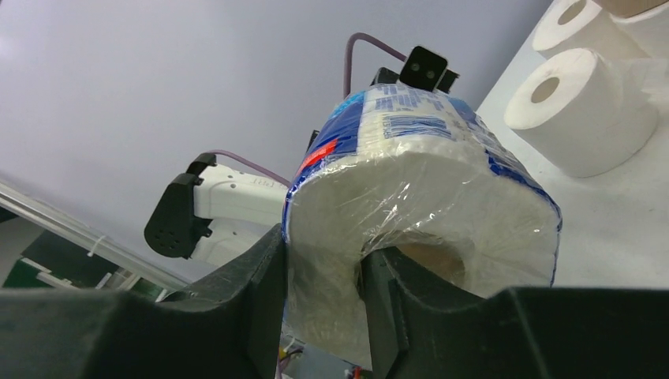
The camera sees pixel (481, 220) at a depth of 11.2 centimetres.
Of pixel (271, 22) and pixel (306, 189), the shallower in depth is pixel (306, 189).
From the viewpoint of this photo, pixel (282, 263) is 12.1 centimetres away.
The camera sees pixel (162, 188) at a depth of 75.4 centimetres.
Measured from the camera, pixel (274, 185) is 44.8 centimetres away.
